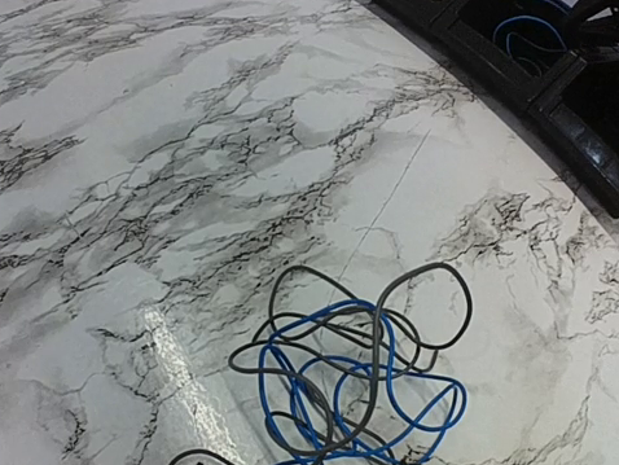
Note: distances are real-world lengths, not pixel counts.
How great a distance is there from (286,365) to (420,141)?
0.619 feet

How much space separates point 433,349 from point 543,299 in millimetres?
88

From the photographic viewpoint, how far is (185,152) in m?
0.258

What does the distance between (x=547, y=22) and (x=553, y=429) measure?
0.420 meters

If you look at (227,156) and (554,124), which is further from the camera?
(554,124)

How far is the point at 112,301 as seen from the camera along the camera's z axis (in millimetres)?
194

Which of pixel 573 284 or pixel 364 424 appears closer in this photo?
pixel 364 424

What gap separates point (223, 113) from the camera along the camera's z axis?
285 mm

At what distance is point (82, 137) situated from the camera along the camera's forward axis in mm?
253

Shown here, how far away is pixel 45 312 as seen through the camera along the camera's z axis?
0.600 feet

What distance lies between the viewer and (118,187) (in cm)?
23.4

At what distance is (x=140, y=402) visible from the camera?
0.169 metres

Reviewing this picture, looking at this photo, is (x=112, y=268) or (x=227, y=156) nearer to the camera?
(x=112, y=268)

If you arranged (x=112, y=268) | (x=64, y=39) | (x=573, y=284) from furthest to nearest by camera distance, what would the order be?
(x=64, y=39) → (x=573, y=284) → (x=112, y=268)

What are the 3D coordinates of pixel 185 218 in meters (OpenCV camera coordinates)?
(-0.066, -0.008, 0.229)

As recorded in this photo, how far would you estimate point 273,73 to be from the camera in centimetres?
32.2

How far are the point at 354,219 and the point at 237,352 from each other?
102 millimetres

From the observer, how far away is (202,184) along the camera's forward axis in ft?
0.803

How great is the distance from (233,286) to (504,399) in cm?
14.9

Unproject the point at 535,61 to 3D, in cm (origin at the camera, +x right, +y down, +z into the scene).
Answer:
(25.7, -19.8, 43.0)

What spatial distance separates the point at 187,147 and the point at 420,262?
155mm

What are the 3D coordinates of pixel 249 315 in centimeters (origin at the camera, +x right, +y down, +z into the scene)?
(-2.8, 3.9, 20.3)

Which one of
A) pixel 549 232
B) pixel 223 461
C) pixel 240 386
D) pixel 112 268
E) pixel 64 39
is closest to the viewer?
pixel 223 461
